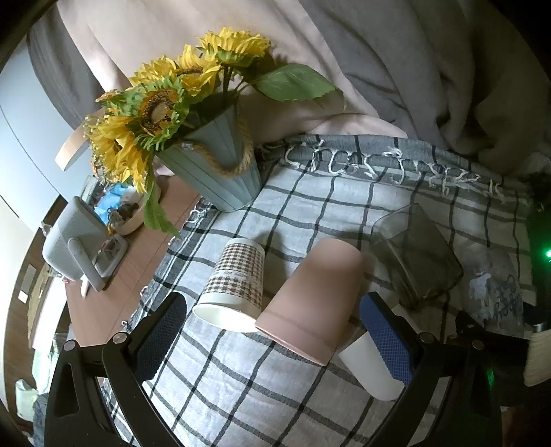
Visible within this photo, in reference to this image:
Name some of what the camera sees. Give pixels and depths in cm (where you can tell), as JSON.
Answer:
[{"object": "checked cloth", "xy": [240, 389], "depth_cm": 18.3}, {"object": "houndstooth paper cup", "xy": [237, 279], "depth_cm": 20.3}, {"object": "wooden table", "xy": [137, 261], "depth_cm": 38.2}, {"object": "white cup", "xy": [372, 364], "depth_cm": 12.0}, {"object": "smoky glass", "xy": [417, 251]}, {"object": "pink cup", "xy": [313, 299], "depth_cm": 15.8}]

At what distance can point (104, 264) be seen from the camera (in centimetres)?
40.6

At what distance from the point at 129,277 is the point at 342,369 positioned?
420 millimetres

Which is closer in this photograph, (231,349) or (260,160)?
(231,349)

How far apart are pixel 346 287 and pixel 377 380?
85 millimetres

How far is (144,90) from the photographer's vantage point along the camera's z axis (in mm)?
152

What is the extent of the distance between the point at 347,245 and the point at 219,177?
0.195m

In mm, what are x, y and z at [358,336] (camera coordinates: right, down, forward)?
(86, 104, 183)

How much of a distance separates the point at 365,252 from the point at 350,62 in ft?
0.941

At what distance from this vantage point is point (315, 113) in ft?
0.978

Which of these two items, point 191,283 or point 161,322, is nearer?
point 161,322

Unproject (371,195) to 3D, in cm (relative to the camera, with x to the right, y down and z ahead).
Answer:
(13.9, -5.3, 27.1)

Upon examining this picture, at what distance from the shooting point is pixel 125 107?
0.488 feet

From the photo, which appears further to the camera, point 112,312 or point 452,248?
point 112,312

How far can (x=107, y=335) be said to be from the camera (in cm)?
29.2

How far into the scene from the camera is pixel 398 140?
10.00 inches

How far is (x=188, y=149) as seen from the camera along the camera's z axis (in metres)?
0.225

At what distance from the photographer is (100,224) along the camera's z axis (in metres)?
0.348
